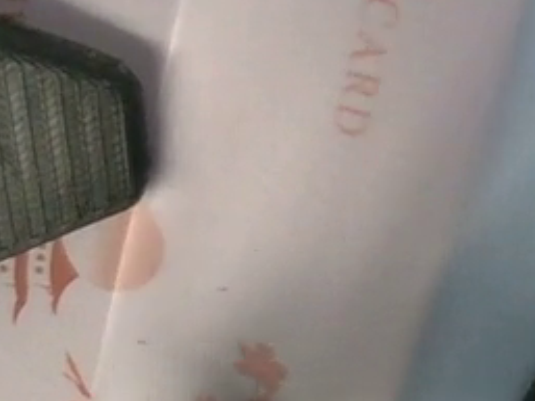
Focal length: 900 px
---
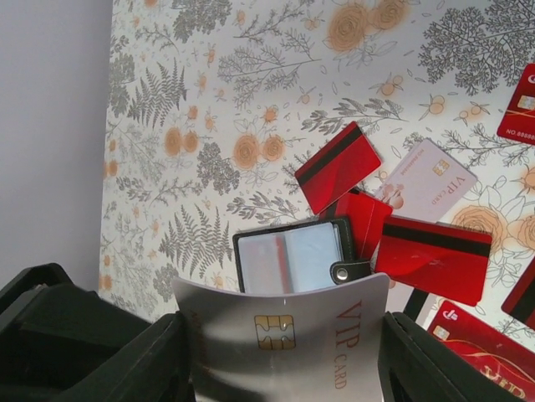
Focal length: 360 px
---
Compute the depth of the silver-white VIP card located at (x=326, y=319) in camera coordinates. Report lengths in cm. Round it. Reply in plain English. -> Roughly 8 centimeters from the viewpoint.
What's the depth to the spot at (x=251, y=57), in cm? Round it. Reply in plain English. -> The camera is 42 centimeters from the spot at (x=251, y=57).
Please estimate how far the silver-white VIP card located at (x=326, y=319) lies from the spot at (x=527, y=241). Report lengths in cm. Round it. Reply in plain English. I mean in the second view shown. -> Best guess: 24 centimeters.
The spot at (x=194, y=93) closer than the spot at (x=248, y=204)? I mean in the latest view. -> No
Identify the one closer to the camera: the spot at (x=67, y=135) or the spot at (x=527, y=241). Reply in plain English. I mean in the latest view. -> The spot at (x=527, y=241).
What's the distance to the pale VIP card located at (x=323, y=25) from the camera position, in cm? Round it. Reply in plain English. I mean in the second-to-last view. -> 9 centimeters.
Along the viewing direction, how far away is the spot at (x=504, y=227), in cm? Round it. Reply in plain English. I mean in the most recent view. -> About 26 centimeters.
